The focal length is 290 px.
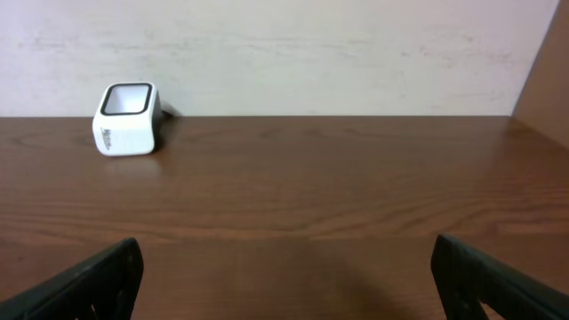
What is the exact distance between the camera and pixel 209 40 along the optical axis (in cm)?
52.8

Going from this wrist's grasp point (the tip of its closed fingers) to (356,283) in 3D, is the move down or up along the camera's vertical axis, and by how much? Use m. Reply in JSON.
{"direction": "down", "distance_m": 0.082}

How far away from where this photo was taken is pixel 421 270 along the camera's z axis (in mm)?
282

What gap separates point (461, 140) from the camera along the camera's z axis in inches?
20.63

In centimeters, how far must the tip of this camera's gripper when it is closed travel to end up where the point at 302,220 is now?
25.0

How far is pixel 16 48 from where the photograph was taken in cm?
52.3

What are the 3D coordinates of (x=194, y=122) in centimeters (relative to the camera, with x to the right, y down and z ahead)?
(-17.6, -7.3, 57.8)

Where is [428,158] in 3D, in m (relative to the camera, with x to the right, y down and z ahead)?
(0.239, 0.000, 0.469)

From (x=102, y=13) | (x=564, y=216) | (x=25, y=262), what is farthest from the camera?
(x=102, y=13)

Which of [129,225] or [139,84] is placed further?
[139,84]

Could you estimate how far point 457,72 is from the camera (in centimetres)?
57.6

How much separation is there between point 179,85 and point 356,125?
0.359 m

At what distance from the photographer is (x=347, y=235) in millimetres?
321

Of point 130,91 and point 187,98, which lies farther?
point 187,98

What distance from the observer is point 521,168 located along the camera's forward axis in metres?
0.447

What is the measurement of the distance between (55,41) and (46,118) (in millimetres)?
163

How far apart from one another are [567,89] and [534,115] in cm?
7.2

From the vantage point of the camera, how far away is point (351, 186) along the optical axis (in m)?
0.401

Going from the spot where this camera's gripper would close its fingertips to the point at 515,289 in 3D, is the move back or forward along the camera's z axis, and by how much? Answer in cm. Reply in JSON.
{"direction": "back", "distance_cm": 3.1}

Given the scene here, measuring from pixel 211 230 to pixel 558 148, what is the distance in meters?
0.604

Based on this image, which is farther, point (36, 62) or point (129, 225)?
point (36, 62)

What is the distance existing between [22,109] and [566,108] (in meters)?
1.043

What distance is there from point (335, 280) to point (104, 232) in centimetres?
25.7

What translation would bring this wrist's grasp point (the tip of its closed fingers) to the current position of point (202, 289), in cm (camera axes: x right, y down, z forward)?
(-7.3, 8.5, 16.8)

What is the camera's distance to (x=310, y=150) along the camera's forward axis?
0.484m

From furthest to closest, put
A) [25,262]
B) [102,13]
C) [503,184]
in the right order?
1. [102,13]
2. [503,184]
3. [25,262]

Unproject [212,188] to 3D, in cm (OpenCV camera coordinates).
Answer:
(-9.5, 4.1, 39.2)
